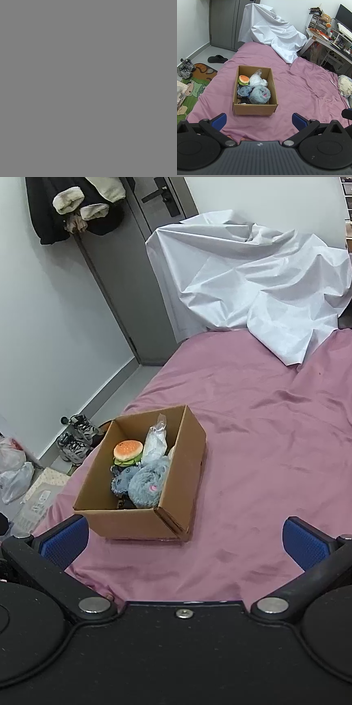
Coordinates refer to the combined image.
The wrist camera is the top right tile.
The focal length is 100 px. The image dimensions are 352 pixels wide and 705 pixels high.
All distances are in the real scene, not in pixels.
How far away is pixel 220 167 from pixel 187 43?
5.068 ft

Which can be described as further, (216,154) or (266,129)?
(266,129)

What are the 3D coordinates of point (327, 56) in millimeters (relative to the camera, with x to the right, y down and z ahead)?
(768, -379, 999)

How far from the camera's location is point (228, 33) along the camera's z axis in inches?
51.36

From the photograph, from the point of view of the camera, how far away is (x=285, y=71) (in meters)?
0.628

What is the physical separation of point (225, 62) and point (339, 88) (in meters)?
0.884

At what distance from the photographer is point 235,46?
1.444 metres

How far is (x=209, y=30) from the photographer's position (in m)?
1.285

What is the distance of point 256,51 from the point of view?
712mm

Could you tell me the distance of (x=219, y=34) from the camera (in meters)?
1.331

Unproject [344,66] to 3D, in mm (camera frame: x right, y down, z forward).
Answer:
(1233, -330, 1154)

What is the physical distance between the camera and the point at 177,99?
0.712m

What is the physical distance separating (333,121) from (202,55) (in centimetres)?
166.9

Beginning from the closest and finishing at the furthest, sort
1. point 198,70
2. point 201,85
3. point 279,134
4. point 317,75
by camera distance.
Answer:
point 279,134, point 317,75, point 201,85, point 198,70

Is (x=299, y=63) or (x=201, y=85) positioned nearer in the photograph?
(x=299, y=63)

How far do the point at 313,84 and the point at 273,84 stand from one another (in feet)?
1.126

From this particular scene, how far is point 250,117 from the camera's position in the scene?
39.8 cm

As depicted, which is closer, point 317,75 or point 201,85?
point 317,75

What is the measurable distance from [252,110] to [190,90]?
908 mm

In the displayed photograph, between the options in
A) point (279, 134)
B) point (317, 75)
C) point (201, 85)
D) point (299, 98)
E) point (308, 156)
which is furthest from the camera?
point (201, 85)

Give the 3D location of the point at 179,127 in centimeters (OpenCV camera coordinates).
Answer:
(-7.7, 3.6, 6.0)

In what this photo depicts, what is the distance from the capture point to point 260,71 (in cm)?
46.5

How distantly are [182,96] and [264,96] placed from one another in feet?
2.976
